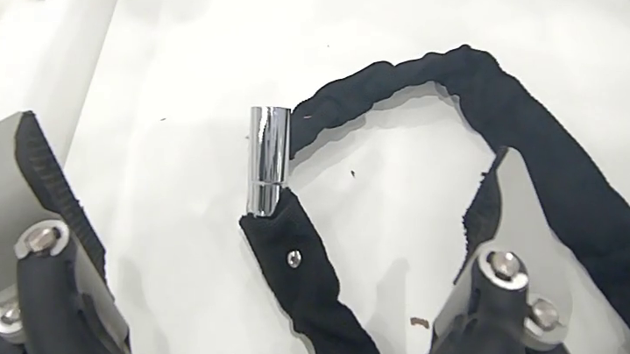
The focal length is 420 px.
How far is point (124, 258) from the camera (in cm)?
19.7
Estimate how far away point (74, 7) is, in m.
0.24
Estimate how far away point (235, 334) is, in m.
0.18
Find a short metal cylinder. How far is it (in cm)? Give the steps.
Location: (270, 159)
Opposite edges: (266, 216), (270, 106)
Span in the image = sqrt((270 - 266)^2 + (216 - 106)^2) = 110 px
Actual span: about 4.9 cm
Depth = focal length * actual span / span in the image = 420 * 4.9 / 110 = 18.7 cm
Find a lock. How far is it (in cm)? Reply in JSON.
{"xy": [618, 219], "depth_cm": 18.2}
